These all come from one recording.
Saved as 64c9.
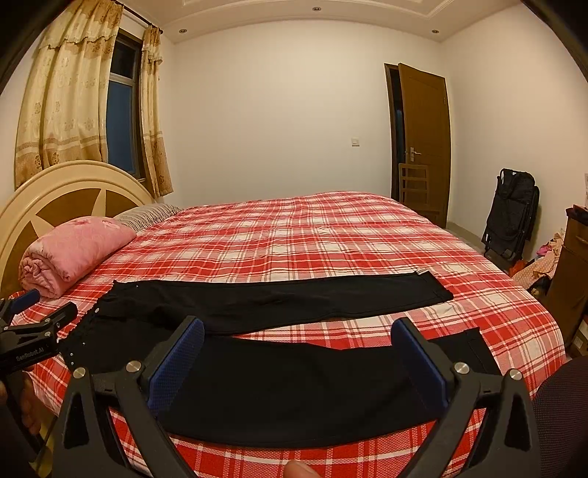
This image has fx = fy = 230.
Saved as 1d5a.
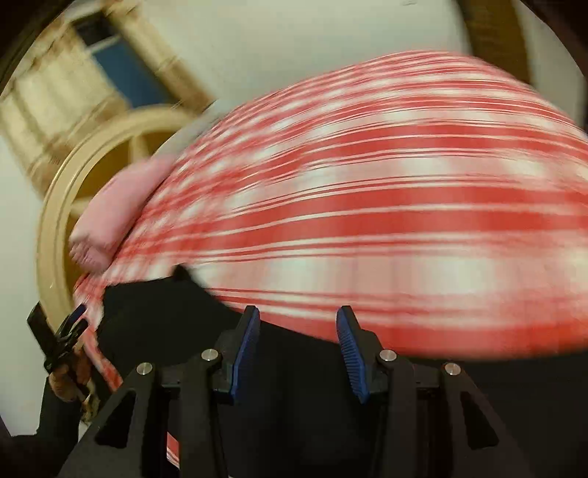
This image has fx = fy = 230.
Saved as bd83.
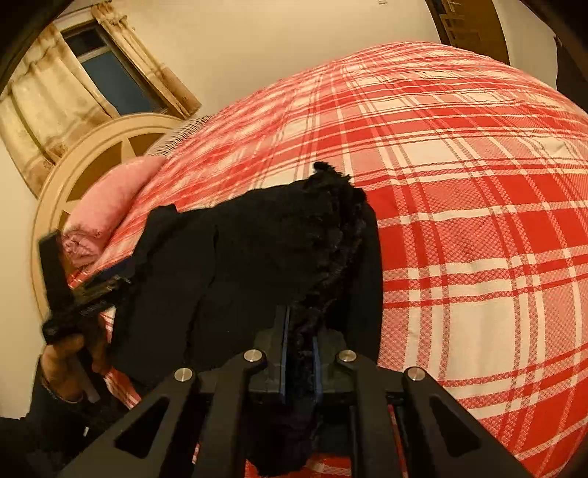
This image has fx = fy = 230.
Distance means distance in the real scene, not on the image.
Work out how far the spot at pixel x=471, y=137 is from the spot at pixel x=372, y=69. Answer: approx 0.5m
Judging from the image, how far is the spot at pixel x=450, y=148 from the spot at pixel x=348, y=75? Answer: Looks like 0.5m.
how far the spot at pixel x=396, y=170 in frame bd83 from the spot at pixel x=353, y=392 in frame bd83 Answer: Roughly 0.2m.
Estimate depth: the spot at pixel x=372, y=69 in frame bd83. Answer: The spot at pixel x=372, y=69 in frame bd83 sits about 0.4m away.
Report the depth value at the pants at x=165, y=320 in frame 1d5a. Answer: 0.3m.
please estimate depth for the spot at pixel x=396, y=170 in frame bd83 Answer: Roughly 0.2m from the viewpoint.
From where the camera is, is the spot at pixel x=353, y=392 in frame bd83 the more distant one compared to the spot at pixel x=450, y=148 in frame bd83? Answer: no
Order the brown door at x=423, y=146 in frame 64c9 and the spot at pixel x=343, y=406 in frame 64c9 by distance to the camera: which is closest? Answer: The spot at pixel x=343, y=406 in frame 64c9, by the look of it.
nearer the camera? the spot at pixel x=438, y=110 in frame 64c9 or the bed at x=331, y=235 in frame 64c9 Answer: The bed at x=331, y=235 in frame 64c9 is nearer the lens.
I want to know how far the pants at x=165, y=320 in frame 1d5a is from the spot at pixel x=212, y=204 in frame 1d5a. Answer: About 0.3m, straight-line.
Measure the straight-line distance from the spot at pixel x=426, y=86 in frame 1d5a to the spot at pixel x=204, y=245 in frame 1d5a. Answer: My estimate is 0.7m.
